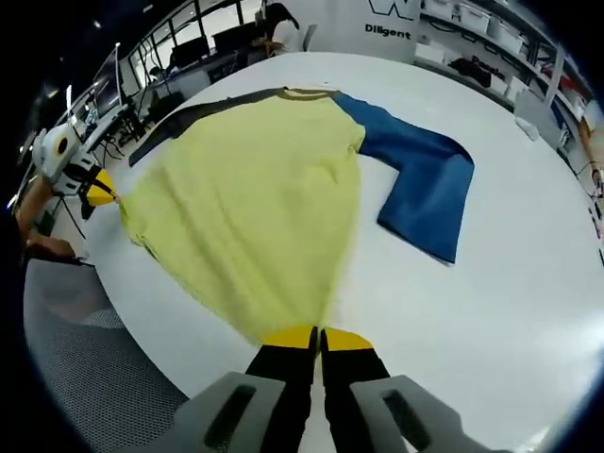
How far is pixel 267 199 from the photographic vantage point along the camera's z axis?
18.5 centimetres

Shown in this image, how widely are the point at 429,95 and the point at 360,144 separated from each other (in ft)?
1.223

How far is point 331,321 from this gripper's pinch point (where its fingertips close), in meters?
0.013

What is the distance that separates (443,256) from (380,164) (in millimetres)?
127

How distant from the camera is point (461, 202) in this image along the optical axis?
18.1 cm

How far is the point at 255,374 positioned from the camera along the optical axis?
0.063 metres

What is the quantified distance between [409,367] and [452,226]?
0.142 metres

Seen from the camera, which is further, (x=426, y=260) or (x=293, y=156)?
(x=293, y=156)

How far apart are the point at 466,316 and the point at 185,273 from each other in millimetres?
259

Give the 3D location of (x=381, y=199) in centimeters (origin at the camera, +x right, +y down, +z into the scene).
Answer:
(7.0, -3.7, 19.0)

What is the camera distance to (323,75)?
0.413 meters

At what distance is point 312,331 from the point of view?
3.82 inches

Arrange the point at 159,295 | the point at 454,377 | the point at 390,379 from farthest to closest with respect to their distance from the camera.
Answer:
1. the point at 159,295
2. the point at 454,377
3. the point at 390,379

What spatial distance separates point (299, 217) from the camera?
173 mm

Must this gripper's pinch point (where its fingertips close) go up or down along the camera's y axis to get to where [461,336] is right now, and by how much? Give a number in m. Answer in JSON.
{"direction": "down", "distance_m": 0.030}

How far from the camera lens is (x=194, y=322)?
0.461ft

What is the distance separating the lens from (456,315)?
0.421 feet

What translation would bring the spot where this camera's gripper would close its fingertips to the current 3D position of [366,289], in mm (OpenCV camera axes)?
(31, -14, 21)

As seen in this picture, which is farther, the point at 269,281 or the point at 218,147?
the point at 218,147

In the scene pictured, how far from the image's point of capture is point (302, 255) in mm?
154

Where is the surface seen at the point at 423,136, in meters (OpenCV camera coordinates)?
(0.159, -0.144, 0.228)

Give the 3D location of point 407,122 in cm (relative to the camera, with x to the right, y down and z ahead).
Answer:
(16.0, -19.3, 26.9)

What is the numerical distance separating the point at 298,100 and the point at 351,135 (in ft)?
0.524

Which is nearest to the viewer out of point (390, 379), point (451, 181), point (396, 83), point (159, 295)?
point (390, 379)

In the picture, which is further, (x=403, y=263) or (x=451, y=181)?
(x=451, y=181)

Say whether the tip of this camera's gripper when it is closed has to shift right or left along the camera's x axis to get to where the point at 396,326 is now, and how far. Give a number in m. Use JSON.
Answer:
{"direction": "right", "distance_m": 0.053}

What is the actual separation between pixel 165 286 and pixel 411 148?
33.2 cm
